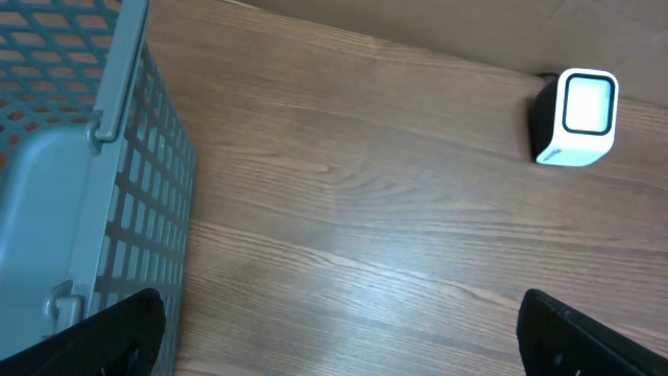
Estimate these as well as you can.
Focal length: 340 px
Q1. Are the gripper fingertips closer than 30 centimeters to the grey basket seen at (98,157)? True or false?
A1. True

